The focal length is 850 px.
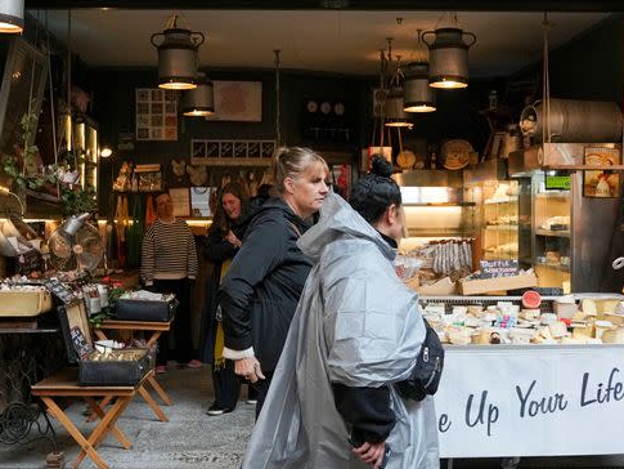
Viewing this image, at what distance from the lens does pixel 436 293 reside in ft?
21.7

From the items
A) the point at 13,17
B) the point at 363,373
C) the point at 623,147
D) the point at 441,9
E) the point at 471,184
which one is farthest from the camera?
the point at 471,184

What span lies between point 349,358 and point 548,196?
6435 millimetres

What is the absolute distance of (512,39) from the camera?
9.57 metres

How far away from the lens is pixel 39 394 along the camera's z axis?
531cm

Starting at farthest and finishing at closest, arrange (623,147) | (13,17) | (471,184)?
(471,184) > (623,147) > (13,17)

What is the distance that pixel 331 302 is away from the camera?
2933 mm

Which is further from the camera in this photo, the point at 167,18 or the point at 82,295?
the point at 167,18

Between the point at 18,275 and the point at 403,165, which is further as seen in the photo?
the point at 403,165

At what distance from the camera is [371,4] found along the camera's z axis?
601 centimetres

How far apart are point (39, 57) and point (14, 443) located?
3213 mm

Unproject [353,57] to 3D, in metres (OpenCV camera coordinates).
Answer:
(0.52, -2.22, 10.73)

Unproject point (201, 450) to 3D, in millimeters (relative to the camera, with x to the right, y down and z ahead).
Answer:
(-777, 1514, 5944)

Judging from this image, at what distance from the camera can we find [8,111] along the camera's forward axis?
6.34 metres

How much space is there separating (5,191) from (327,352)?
4.18 m

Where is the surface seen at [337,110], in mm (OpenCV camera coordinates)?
(357, -1723, 11856)

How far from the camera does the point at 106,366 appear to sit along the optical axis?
211 inches

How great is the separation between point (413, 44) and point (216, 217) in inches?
137

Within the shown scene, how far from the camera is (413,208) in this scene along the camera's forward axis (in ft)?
37.4

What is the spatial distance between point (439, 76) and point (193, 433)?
3811 mm

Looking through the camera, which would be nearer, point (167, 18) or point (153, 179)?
point (167, 18)

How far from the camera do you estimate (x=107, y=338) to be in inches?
292

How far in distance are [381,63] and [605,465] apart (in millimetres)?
6501
